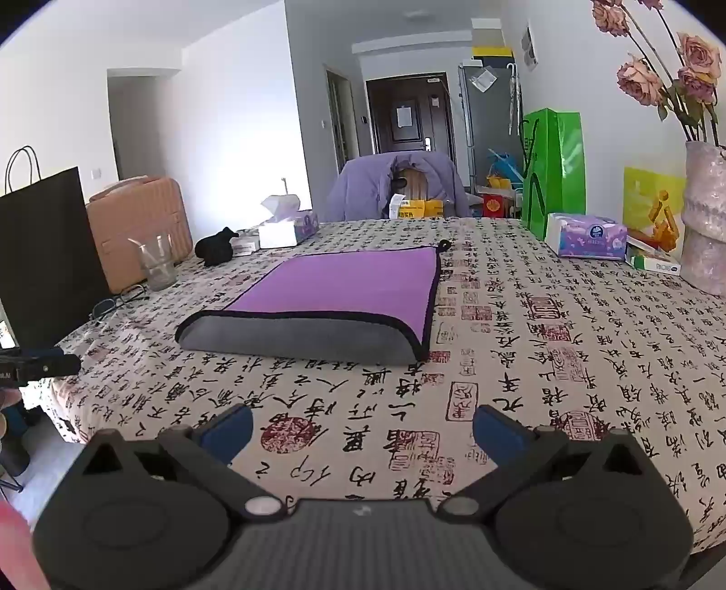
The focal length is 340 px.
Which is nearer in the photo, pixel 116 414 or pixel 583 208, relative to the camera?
pixel 116 414

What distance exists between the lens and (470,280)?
459 millimetres

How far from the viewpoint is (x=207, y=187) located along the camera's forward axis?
3.21 metres

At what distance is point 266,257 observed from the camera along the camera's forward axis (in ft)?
2.34

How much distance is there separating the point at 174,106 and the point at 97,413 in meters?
4.03

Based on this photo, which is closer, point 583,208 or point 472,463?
point 472,463

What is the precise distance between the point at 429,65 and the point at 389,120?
110.6 centimetres

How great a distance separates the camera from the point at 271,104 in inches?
101.51

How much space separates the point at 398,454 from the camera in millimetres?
213

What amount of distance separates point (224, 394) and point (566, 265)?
521 mm

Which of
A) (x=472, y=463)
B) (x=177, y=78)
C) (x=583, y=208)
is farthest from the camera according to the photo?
(x=177, y=78)

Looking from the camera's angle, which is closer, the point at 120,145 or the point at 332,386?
the point at 332,386

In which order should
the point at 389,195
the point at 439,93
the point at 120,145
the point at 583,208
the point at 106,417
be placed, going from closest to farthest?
the point at 106,417
the point at 583,208
the point at 389,195
the point at 120,145
the point at 439,93

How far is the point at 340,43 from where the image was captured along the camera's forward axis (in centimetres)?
323.9

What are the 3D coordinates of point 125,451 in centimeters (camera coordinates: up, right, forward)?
(-3.0, -5.8, 6.2)

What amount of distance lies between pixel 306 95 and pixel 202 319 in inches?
127.43

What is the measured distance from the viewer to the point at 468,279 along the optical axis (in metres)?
0.46

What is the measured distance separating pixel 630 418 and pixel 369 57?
5.49 metres

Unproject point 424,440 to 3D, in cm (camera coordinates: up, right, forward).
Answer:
(-7.8, 4.1, 22.1)

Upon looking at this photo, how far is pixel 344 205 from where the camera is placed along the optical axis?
1.30 meters

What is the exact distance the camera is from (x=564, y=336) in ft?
1.00

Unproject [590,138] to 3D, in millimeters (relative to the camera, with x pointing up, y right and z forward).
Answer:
(801, 958, 1025)

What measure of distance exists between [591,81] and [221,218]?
11.683ft
